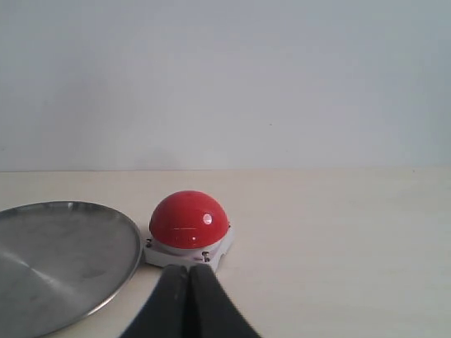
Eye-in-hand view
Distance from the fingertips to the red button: 13.0 inches.
